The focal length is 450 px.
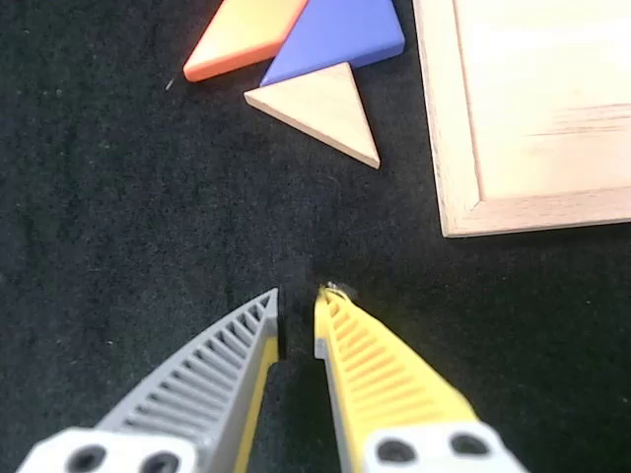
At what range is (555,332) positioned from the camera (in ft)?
0.42

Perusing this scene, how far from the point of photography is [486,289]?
0.433 feet

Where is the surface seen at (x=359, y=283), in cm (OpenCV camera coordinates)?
(1.7, 1.6, 13.6)

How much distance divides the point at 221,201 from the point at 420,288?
0.07 m

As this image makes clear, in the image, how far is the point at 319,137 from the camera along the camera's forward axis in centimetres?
13.7

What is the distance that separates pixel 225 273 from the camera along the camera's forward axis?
140 mm

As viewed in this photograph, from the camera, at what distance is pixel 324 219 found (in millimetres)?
139

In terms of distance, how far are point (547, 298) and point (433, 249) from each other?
1.36 inches

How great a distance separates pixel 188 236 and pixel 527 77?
0.12 m

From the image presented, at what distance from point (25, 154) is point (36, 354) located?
6.6 centimetres

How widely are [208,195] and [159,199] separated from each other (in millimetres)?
16

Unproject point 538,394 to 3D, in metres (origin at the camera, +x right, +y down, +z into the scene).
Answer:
(0.066, 0.046, 0.127)

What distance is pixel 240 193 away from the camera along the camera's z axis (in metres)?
0.14

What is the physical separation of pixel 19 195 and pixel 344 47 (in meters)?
0.12

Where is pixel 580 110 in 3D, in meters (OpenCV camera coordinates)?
(0.081, -0.035, 0.132)

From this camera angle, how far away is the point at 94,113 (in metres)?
0.15

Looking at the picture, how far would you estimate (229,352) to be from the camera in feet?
0.32

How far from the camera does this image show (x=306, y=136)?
0.14m
